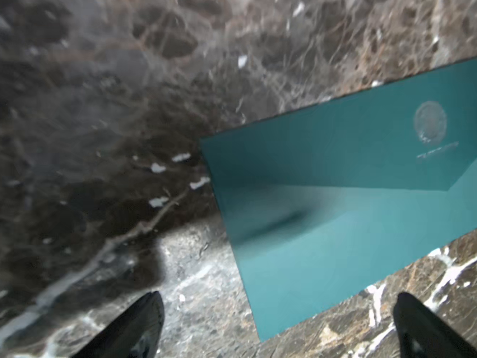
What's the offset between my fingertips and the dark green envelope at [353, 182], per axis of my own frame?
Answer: 4.2cm right; 2.4cm up; 4.6cm forward.
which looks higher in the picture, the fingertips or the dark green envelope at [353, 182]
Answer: The dark green envelope at [353, 182].
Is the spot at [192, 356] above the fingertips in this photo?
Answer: No.
